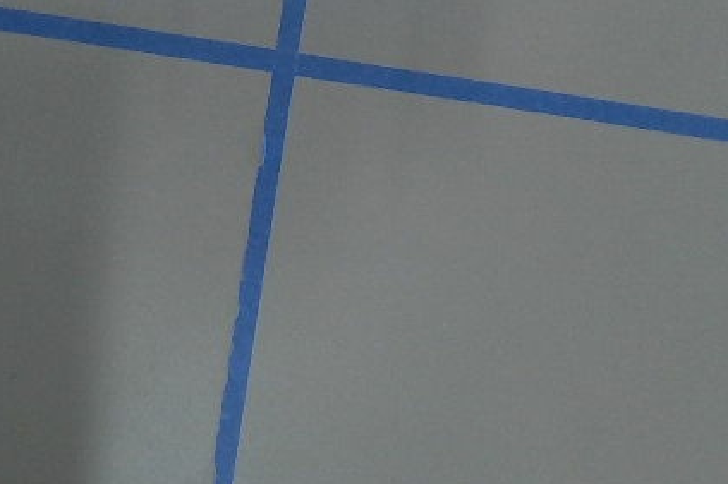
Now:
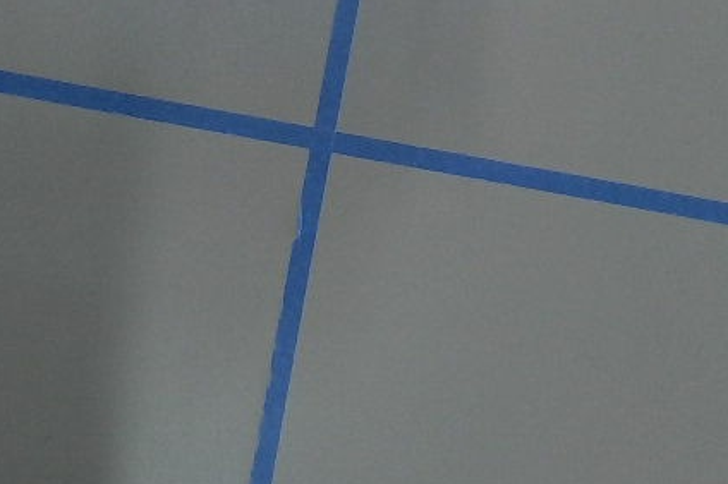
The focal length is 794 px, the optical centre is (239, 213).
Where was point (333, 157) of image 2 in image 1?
[297, 79]
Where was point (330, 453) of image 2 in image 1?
[302, 383]
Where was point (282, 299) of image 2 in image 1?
[248, 228]
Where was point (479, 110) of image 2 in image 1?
[448, 27]
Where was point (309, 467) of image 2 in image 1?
[281, 398]
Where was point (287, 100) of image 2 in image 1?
[248, 22]
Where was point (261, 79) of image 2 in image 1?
[220, 1]
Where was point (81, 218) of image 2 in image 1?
[39, 150]
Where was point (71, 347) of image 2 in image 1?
[34, 282]
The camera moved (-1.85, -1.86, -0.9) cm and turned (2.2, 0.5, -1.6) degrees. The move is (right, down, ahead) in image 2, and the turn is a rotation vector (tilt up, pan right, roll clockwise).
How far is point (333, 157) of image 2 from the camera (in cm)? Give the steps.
In image 1: (297, 79)
Lens distortion: small
Corrected for the turn = (297, 79) rotated by (-2.2, -0.5, 1.6) degrees = (293, 112)
Shift in y = 112 − 157 = -45 px
Pixels from centre = 112 − 213 = -101 px
Depth = (focal length × move down − pixels from centre × move ahead) / shift = (794 × (-1.86) − (-101) × (-0.9)) / (-45) = (-1476.84 − 90.9) / (-45) = -1567.74 / (-45) = 34.8 cm
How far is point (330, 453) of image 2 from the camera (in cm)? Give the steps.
In image 1: (302, 383)
Lens distortion: small
Corrected for the turn = (302, 383) rotated by (-2.2, -0.5, 1.6) degrees = (290, 417)
Shift in x = 290 − 330 = -40 px
Pixels from centre = 290 − 239 = 51 px
Depth = (focal length × move right − pixels from centre × move ahead) / shift = (794 × (-1.85) − 51 × (-0.9)) / (-40) = (-1468.9 − (-45.9)) / (-40) = -1423 / (-40) = 35.6 cm
